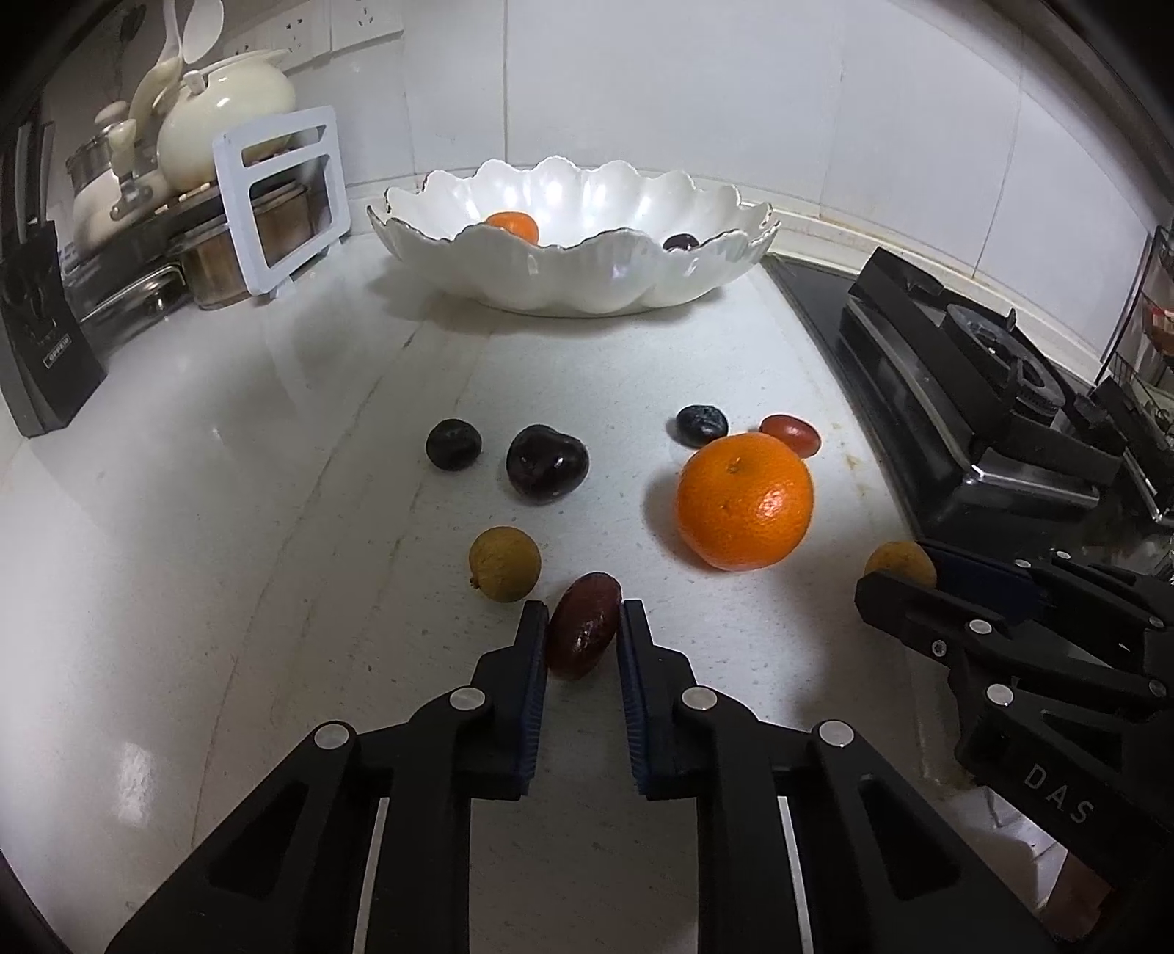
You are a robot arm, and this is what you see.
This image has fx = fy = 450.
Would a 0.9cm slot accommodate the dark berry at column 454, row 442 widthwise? Nope
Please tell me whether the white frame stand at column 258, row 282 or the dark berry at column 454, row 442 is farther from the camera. The white frame stand, it's more distant.
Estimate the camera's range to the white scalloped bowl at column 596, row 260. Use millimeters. The camera is 188mm from the white scalloped bowl at column 596, row 260.
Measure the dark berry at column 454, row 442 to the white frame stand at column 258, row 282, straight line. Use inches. Just about 11.6in.
